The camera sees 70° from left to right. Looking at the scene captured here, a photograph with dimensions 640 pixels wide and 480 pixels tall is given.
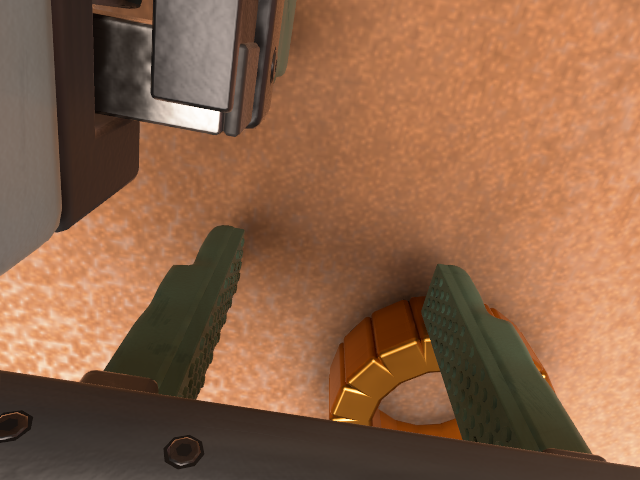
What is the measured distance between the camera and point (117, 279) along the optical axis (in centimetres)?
17.1

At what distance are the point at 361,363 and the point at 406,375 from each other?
1.6 centimetres

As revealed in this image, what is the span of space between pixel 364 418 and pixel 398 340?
3.4 centimetres

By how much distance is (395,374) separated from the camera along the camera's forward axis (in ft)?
0.508

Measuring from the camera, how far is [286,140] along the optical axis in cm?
14.8

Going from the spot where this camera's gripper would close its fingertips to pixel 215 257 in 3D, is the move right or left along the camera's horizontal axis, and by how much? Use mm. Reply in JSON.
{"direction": "left", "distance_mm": 34}

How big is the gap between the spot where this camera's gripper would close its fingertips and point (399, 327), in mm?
30

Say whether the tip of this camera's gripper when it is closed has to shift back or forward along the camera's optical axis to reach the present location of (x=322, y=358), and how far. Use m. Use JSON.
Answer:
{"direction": "forward", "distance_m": 0.033}

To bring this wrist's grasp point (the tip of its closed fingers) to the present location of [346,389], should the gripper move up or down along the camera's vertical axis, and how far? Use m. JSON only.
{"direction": "down", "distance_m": 0.041}

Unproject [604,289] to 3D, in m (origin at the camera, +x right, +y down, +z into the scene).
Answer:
(0.106, 0.018, 0.169)

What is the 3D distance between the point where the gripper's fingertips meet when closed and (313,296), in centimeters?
2.4

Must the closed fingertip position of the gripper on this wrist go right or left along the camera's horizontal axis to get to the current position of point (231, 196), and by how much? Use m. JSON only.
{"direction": "left", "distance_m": 0.036}

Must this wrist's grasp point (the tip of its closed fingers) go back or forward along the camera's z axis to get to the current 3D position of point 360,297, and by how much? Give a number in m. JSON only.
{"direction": "forward", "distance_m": 0.020}

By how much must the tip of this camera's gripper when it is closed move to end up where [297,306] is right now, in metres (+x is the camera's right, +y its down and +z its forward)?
(-0.014, 0.015, 0.022)

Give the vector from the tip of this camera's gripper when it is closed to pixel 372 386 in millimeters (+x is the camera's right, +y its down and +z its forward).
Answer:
(13, 40, 5)

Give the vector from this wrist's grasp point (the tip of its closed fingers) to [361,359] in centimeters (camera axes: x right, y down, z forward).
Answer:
(0.9, 3.1, 0.5)

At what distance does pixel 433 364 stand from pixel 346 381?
30mm

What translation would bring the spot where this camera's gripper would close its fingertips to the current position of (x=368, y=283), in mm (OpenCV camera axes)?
(13, 6, 18)

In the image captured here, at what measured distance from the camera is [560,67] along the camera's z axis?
13.7 cm

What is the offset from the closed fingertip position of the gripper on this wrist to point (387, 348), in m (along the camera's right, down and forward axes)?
(0.017, 0.026, 0.000)
